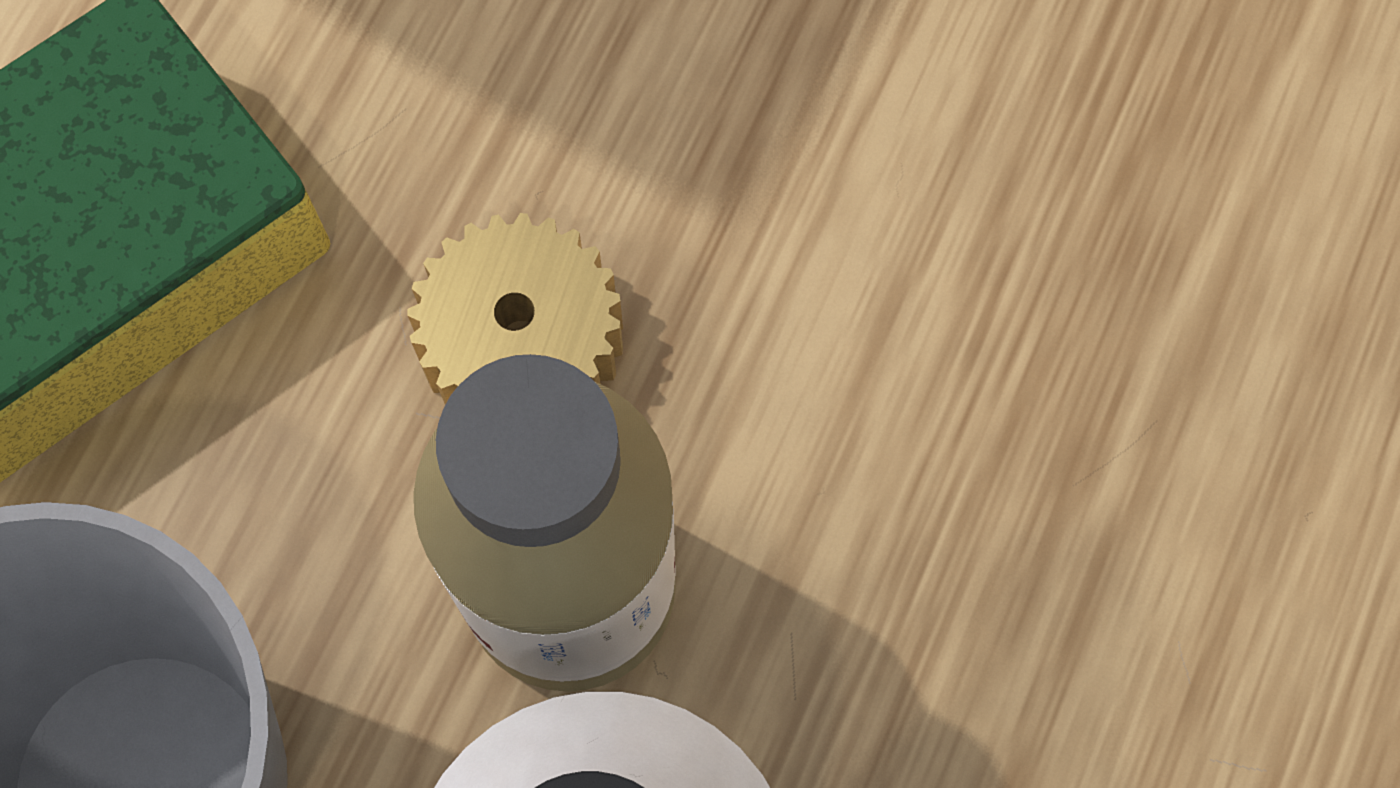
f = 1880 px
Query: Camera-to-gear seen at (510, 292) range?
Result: 422 mm.
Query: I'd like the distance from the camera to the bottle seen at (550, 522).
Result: 305 mm.
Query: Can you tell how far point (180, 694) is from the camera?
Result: 410 mm.
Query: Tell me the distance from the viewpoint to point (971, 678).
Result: 416 mm.
